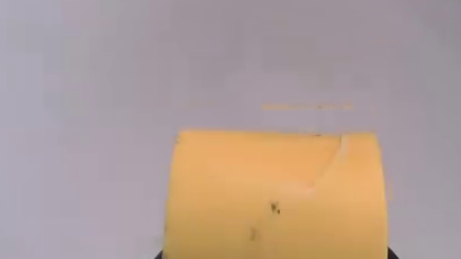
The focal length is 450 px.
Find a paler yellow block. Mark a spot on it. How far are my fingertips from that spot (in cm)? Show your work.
Where the fingertips would meet: at (273, 256), depth ≈ 9.5 cm
Paler yellow block: at (276, 244), depth ≈ 6.1 cm
Ahead = object depth - fingertip depth = 6.1 - 9.5 = -3.4 cm
Right of the fingertips ≈ 0.0 cm
Down from the fingertips ≈ -1.4 cm
Total distance = √(ahead² + right² + down²) = √((-3.4)² + 0.0² + (-1.4)²) = 3.7 cm
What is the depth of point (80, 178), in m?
0.226
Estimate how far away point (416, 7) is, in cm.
42.4
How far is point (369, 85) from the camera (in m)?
0.342
